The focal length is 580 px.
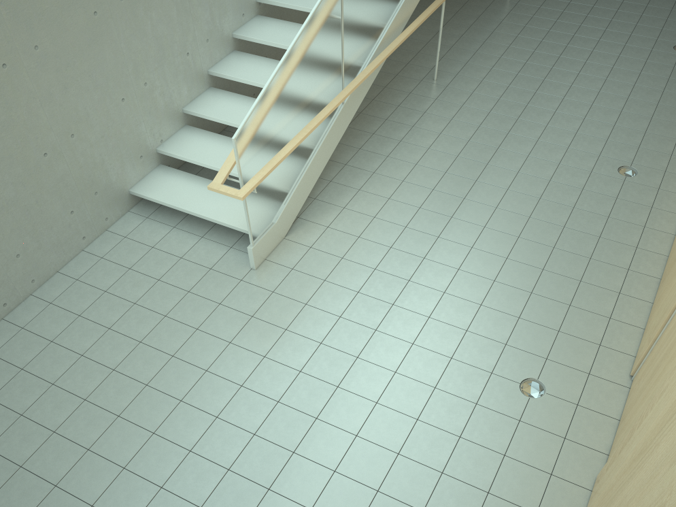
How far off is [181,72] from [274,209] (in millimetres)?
1841

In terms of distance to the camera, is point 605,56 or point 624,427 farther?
point 605,56

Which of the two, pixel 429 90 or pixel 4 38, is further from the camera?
pixel 429 90

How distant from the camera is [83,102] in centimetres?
524

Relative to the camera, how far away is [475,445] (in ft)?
12.4

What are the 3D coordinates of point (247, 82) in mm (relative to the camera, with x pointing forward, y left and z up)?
(6407, 895, 1598)

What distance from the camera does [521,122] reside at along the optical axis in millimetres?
6983

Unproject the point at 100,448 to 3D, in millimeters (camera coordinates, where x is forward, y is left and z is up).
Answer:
(3831, 1662, -1317)

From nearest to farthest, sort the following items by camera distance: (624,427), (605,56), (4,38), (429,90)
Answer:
(624,427)
(4,38)
(429,90)
(605,56)

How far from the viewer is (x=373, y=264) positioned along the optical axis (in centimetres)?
526

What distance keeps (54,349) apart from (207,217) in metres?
1.79

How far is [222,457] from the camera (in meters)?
3.75

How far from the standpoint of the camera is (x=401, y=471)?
364cm

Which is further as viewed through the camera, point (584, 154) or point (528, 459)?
point (584, 154)

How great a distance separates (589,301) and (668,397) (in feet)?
7.30

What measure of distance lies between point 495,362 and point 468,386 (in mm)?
331

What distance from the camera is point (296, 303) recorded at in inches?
193

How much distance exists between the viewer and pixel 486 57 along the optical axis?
8.17 m

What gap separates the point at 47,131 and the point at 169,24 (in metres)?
1.62

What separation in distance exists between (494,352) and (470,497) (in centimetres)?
129

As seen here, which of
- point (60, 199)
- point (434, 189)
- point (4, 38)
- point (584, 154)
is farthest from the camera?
point (584, 154)

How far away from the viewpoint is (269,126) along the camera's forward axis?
16.2 ft

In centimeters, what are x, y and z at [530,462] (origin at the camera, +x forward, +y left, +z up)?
(367, -130, -136)
